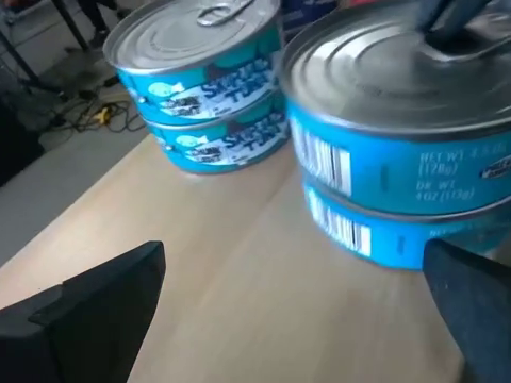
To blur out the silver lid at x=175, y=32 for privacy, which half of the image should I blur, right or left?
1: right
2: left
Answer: 2
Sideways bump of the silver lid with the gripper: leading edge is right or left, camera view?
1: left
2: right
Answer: 1
